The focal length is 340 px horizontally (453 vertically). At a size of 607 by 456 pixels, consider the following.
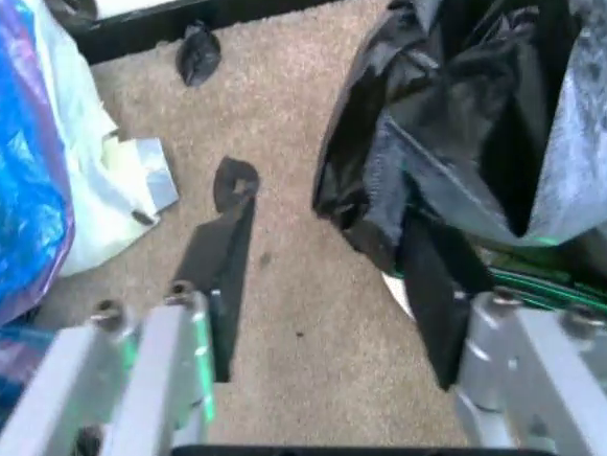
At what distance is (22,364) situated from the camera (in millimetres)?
309

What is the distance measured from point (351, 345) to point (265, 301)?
0.108 m

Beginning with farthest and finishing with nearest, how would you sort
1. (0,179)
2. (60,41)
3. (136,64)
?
(136,64), (60,41), (0,179)

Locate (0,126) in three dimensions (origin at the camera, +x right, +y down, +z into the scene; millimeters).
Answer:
(-268, -67, 285)

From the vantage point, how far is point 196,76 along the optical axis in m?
0.490

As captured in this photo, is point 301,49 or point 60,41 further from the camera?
point 301,49

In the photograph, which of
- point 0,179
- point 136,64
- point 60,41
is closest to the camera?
point 0,179

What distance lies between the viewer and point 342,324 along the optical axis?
402 mm

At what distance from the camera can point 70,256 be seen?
36.4cm

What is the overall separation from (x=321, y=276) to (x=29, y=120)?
32.4 cm

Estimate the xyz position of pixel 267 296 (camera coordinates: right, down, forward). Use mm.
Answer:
(-43, 62, 408)

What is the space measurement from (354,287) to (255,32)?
0.329 m

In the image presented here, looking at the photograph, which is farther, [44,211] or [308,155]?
[308,155]

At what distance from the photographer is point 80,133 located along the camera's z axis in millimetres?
351

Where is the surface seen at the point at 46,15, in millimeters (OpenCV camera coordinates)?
(-304, -189, 383)

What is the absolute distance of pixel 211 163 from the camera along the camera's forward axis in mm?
456

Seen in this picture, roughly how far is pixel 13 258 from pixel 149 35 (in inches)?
12.20

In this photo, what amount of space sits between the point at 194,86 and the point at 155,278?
0.720 ft

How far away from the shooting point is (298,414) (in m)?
0.370

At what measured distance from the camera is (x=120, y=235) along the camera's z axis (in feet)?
1.287

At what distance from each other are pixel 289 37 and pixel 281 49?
22 mm

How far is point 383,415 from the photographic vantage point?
1.225 ft

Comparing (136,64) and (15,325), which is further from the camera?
(136,64)
